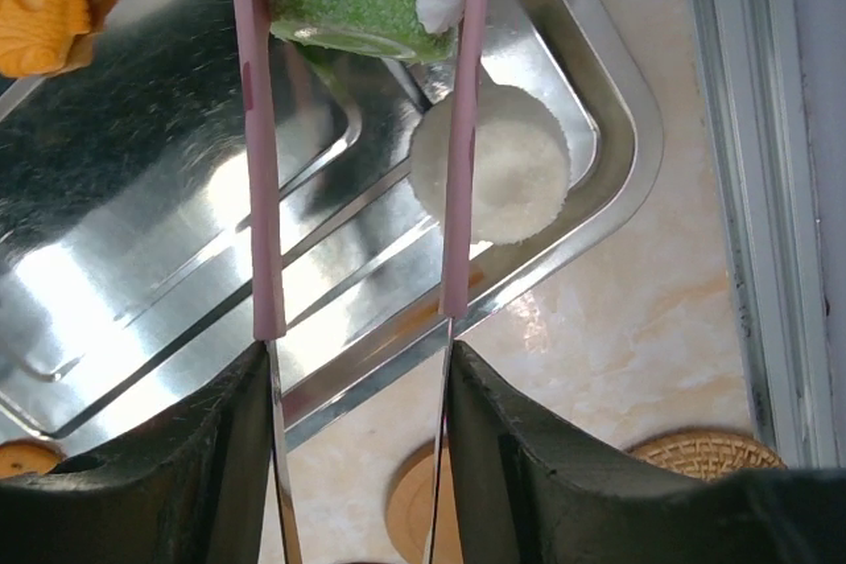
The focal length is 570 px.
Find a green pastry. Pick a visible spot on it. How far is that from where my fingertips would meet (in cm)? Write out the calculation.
Where the fingertips would meet: pixel (362, 349), depth ≈ 14.9 cm
Green pastry: pixel (362, 0), depth ≈ 14.3 cm
Ahead = object depth - fingertip depth = 14.3 - 14.9 = -0.6 cm
Right of the fingertips ≈ 0.0 cm
Down from the fingertips ≈ -8.9 cm
Total distance = √(ahead² + right² + down²) = √((-0.6)² + 0.0² + (-8.9)²) = 8.9 cm
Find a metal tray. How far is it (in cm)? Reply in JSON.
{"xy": [615, 119], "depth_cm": 20.3}
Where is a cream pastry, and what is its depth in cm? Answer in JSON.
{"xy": [495, 169], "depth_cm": 18.5}
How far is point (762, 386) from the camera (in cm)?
26.5
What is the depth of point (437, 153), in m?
0.199
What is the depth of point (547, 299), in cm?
23.6
